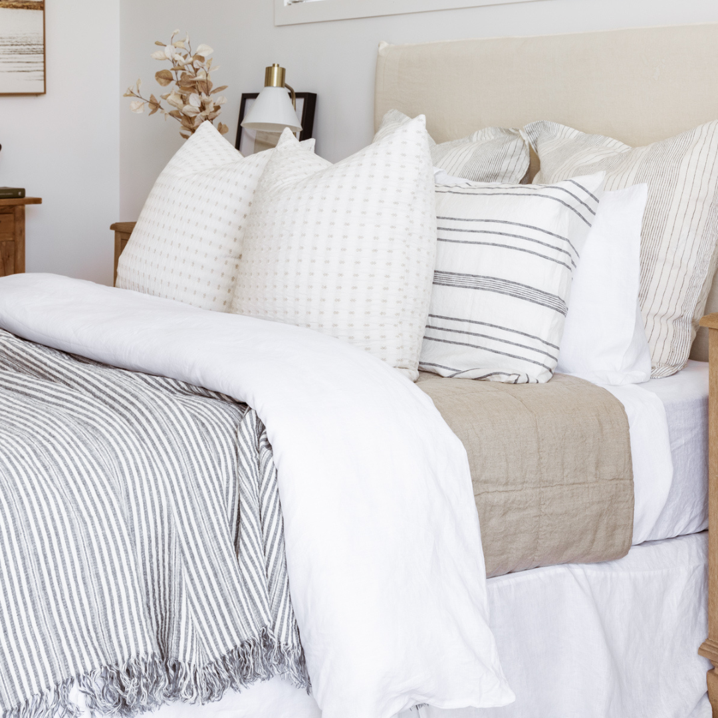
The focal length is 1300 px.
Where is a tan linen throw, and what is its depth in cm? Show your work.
Position in the image: (542, 469)
Endpoints: (425, 371), (609, 559)
Size in the image = √((609 − 425)² + (559 − 371)²) = 263 px
True size ≈ 54.8 cm
Distance = focal length × true size / size in the image = 1300 × 54.8 / 263 = 270.9 cm
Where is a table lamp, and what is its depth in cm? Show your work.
Position in the image: (274, 105)
Endpoints: (269, 131), (278, 65)
Size in the image = √((278 − 269)² + (131 − 65)²) = 67 px
True size ≈ 22.7 cm
Distance = focal length × true size / size in the image = 1300 × 22.7 / 67 = 440.4 cm
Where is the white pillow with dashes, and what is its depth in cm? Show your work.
Position in the image: (346, 244)
Endpoints: (335, 335), (361, 150)
Size in the image = √((361 − 335)² + (335 − 150)²) = 187 px
True size ≈ 41.9 cm
Distance = focal length × true size / size in the image = 1300 × 41.9 / 187 = 291.3 cm
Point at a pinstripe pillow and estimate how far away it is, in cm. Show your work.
Position in the image: (504, 277)
Endpoints: (467, 377), (538, 185)
Size in the image = √((538 − 467)² + (377 − 185)²) = 205 px
True size ≈ 46.4 cm
Distance = focal length × true size / size in the image = 1300 × 46.4 / 205 = 294.2 cm
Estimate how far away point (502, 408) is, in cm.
269.5
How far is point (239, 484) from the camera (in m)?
2.372
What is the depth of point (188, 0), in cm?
550.7
